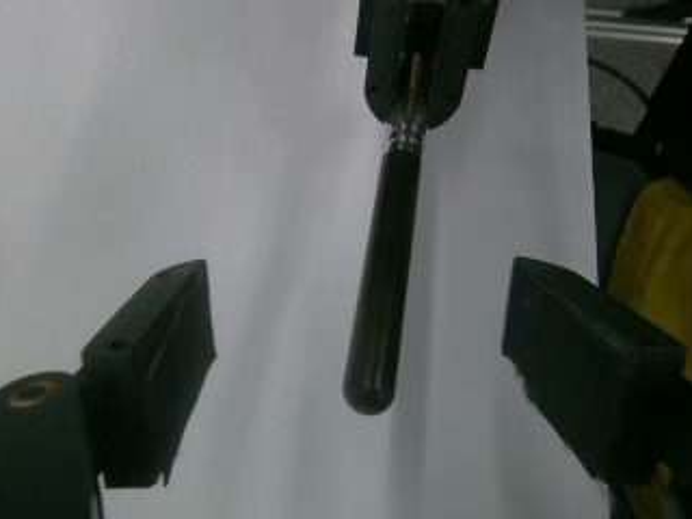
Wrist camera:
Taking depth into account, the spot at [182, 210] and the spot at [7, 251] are 7 centimeters apart.
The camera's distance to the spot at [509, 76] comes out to 23 centimeters.
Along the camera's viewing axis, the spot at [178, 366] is 8 centimeters out.
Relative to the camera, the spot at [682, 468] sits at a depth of 7 centimeters.
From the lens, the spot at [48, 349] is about 17 centimeters away.
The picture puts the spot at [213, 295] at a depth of 19 centimeters.
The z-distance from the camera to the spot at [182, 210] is 20 centimeters.
